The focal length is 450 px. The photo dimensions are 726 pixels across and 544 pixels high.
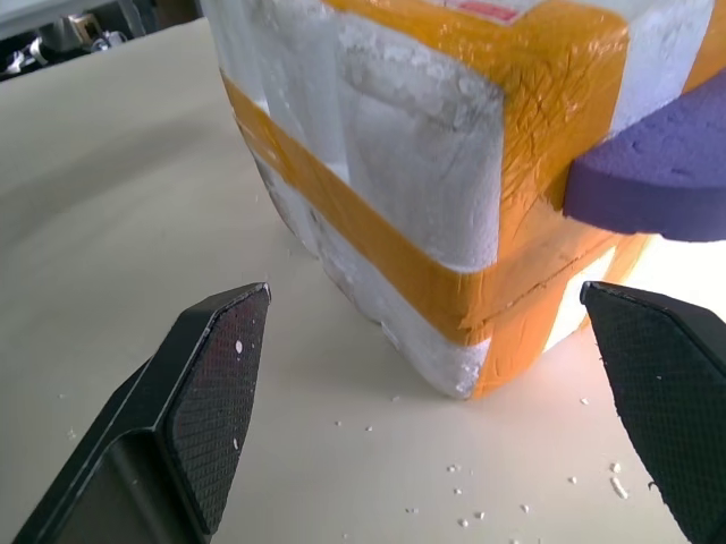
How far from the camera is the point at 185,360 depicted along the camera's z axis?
0.219 ft

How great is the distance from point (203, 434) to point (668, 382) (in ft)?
0.247

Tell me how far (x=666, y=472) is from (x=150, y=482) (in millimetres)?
81

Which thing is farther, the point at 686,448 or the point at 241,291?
the point at 241,291

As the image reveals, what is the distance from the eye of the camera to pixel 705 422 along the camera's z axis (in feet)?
0.216

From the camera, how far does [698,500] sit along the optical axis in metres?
0.067

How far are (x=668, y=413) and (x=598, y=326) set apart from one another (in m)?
0.026

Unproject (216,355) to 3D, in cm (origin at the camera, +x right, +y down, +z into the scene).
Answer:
(-2.3, 1.4, 7.3)

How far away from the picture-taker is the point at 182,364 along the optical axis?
0.066 metres

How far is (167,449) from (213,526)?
0.019m

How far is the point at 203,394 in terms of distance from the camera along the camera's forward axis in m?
0.068

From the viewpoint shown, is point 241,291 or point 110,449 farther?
point 241,291

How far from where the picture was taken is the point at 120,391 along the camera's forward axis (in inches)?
2.50

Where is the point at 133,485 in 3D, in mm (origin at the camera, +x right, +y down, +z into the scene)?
(-29, 28, 58)

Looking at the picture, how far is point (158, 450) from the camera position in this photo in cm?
5.8

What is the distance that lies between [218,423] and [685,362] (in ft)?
0.247

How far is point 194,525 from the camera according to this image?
0.065m

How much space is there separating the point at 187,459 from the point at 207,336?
0.062 feet

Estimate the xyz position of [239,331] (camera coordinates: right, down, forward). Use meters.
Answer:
(-0.022, 0.011, 0.085)

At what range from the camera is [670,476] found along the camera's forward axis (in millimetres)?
72
